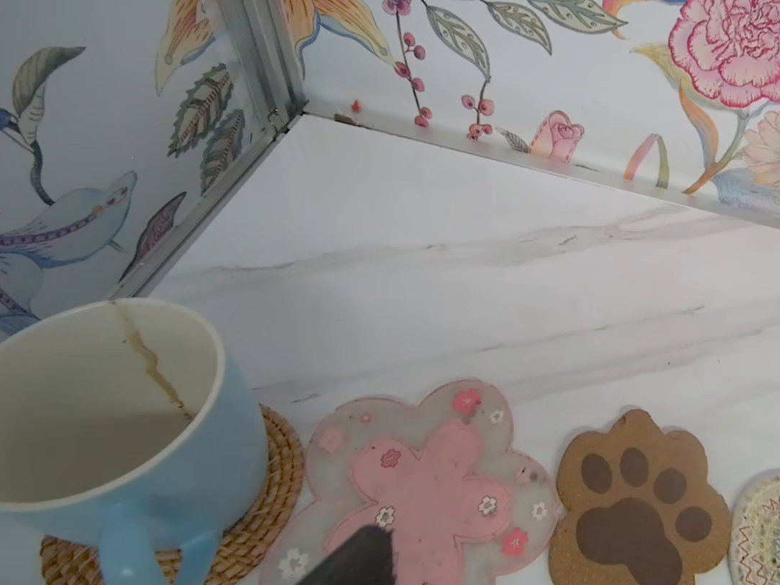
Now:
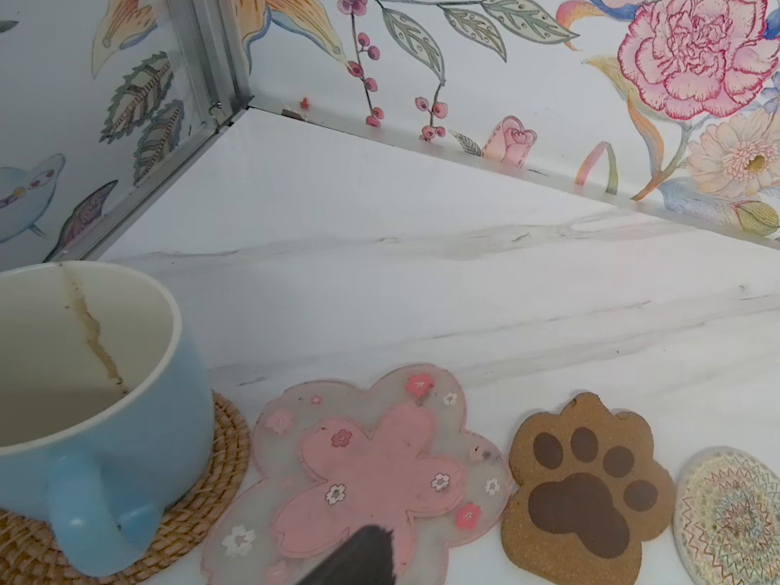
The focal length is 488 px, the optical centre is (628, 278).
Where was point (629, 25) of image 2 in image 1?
[681, 8]
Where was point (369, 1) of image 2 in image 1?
[413, 0]
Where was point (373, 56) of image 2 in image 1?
[419, 55]
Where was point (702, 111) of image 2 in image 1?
[761, 97]
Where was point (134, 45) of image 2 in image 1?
[195, 59]
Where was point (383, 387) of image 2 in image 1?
[430, 404]
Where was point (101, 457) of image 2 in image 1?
[152, 501]
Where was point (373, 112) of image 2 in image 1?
[421, 112]
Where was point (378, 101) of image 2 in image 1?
[426, 101]
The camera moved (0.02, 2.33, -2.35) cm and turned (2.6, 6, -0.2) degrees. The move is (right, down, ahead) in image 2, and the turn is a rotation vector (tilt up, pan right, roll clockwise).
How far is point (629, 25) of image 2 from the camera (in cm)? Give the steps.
In image 1: (681, 8)
Lens distortion: small, but non-square pixels can throw off triangulation
Depth by eye: about 47.2 cm
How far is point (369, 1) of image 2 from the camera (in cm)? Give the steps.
In image 1: (413, 0)
Lens distortion: small, but non-square pixels can throw off triangulation
Depth by eye: about 45.1 cm
